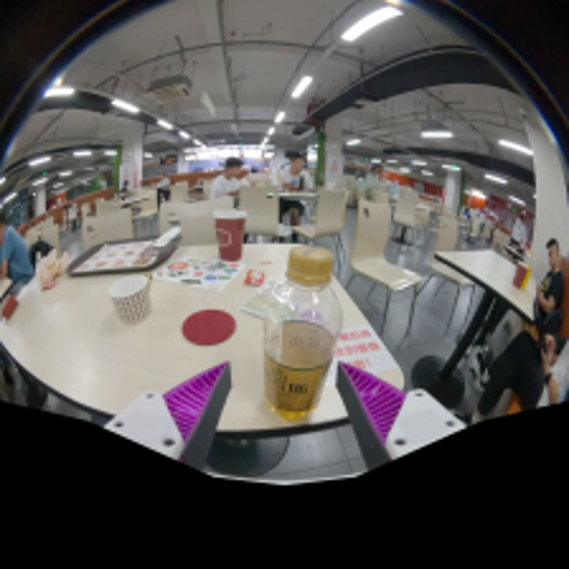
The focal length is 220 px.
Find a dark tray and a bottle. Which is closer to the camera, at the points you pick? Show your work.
Dark tray: pixel (166, 252), depth ~ 56.0 cm
Bottle: pixel (303, 316), depth ~ 14.5 cm
Compare the depths: 14.5 < 56.0
Closer: bottle
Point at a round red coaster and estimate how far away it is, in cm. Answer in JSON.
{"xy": [207, 326], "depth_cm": 34.1}
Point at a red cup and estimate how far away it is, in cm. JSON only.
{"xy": [229, 224], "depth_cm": 53.3}
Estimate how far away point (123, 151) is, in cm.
440.7
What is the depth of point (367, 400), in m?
0.10
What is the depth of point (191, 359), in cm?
27.6
